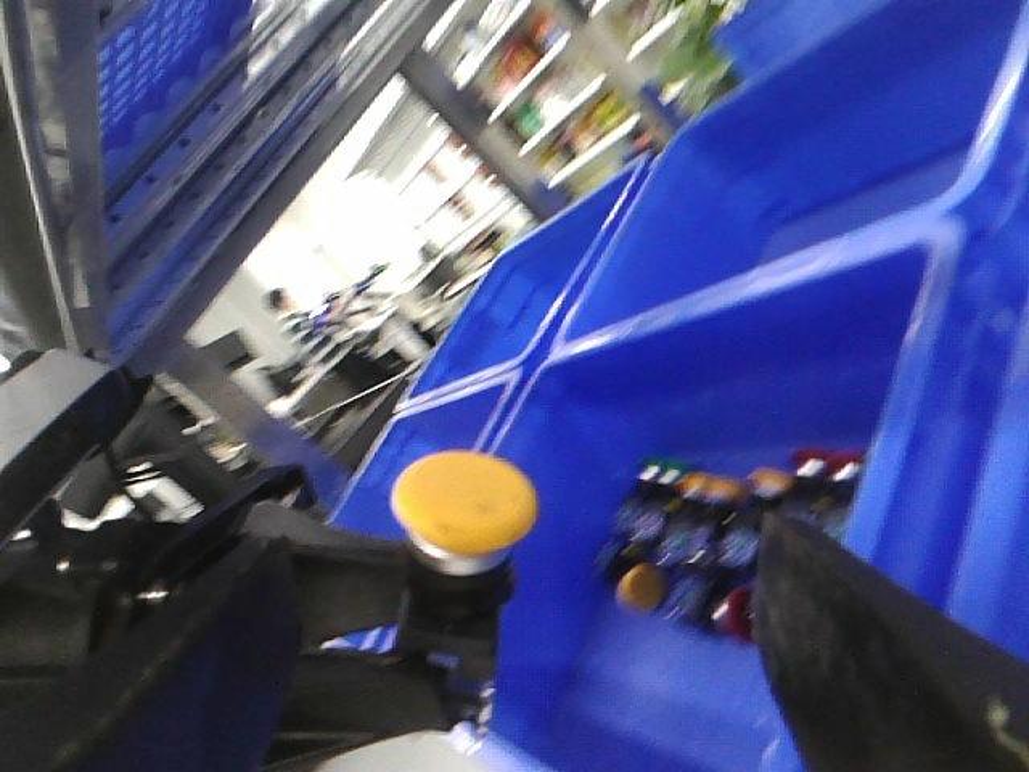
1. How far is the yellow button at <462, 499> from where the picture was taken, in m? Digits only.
0.203
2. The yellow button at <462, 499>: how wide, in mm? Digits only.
37
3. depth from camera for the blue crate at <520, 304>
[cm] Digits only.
122.8
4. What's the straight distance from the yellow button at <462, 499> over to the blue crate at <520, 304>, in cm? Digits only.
103.4
